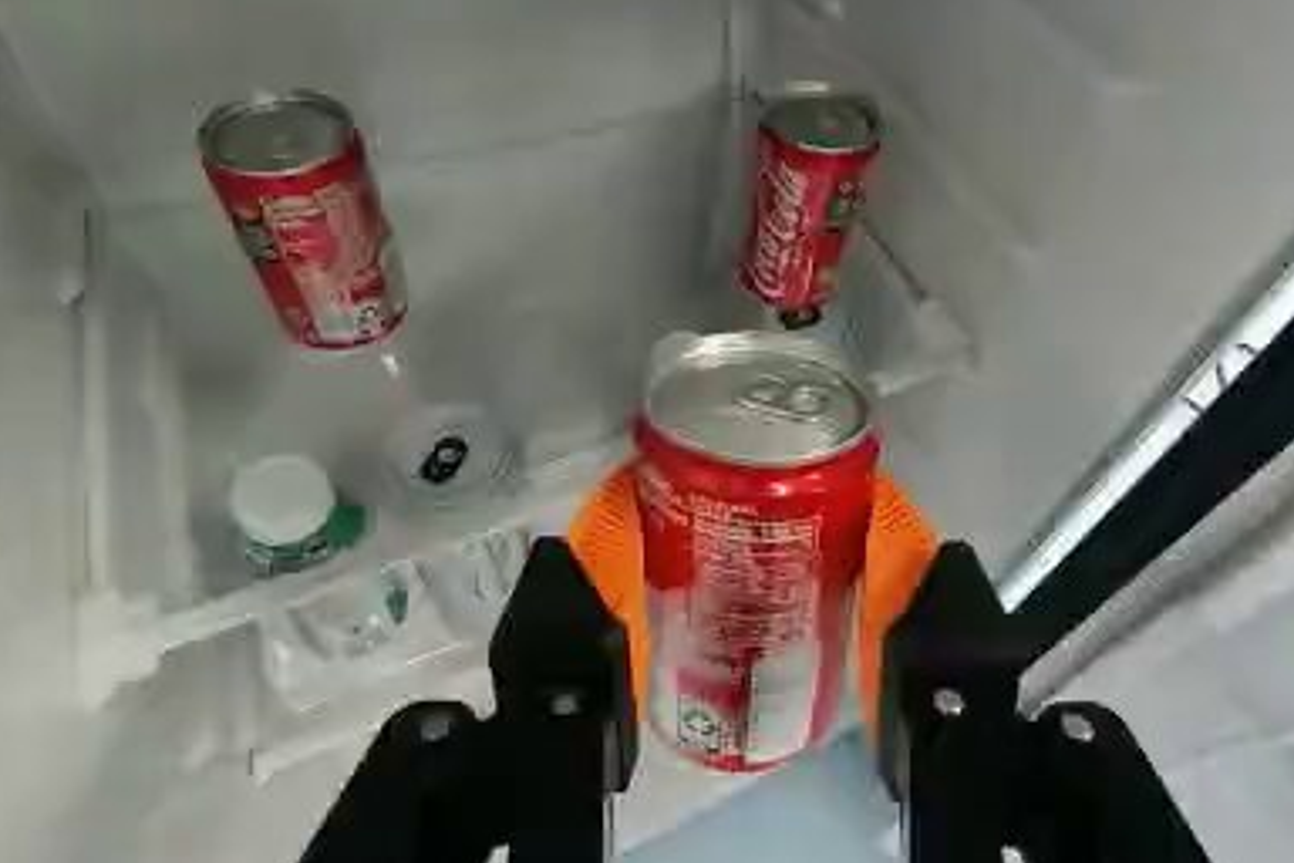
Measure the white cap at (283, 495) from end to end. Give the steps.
Real size ~ 4.0 cm
Edges: (283, 456), (283, 544)
Size in pixels = 544 - 456 = 88 px
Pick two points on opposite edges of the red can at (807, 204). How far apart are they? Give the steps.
Real size ~ 5.0 cm
Edges: (751, 195), (854, 212)
Size in pixels = sqrt((854 - 751)**2 + (212 - 195)**2) = 104 px
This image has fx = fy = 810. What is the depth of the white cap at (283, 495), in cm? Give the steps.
Depth = focal length * real size / size in pixels = 810 * 4.0 / 88 = 36.8 cm
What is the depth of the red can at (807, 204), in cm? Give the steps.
Depth = focal length * real size / size in pixels = 810 * 5.0 / 104 = 38.9 cm
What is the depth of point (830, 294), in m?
0.436
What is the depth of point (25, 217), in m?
0.334
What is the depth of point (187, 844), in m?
0.318
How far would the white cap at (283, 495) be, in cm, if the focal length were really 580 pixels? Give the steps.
Depth = focal length * real size / size in pixels = 580 * 4.0 / 88 = 26.4 cm
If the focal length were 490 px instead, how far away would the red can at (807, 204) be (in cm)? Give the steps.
Depth = focal length * real size / size in pixels = 490 * 5.0 / 104 = 23.6 cm
